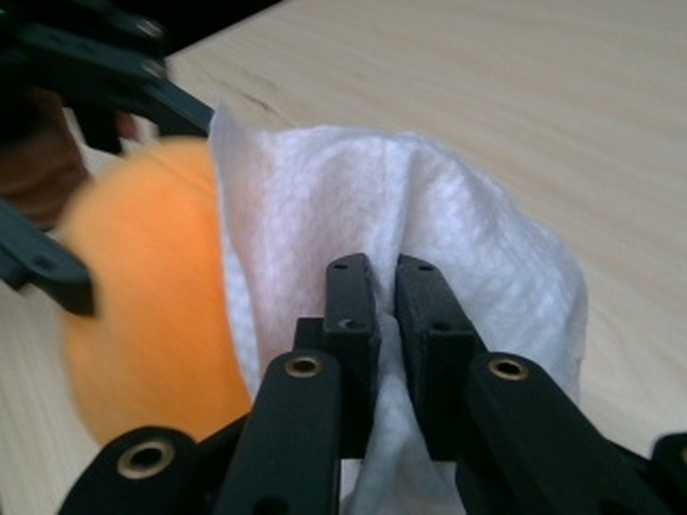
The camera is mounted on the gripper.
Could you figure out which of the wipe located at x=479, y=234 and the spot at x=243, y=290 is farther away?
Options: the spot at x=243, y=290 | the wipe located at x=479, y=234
the wipe located at x=479, y=234
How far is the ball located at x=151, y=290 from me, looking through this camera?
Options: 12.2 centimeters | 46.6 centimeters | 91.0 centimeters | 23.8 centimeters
12.2 centimeters
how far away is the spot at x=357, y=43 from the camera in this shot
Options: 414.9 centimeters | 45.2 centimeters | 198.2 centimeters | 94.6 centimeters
45.2 centimeters
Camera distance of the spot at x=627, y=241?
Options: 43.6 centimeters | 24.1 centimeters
24.1 centimeters
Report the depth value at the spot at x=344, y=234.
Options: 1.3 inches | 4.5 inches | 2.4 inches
4.5 inches
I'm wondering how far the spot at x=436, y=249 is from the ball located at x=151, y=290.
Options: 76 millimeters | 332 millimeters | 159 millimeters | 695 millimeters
76 millimeters
